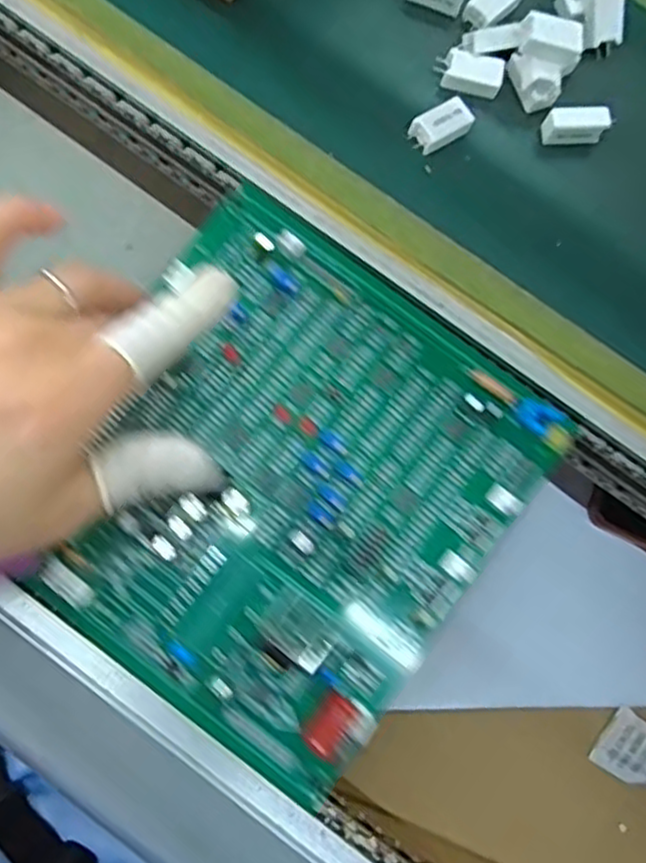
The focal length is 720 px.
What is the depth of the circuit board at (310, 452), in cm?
29.1
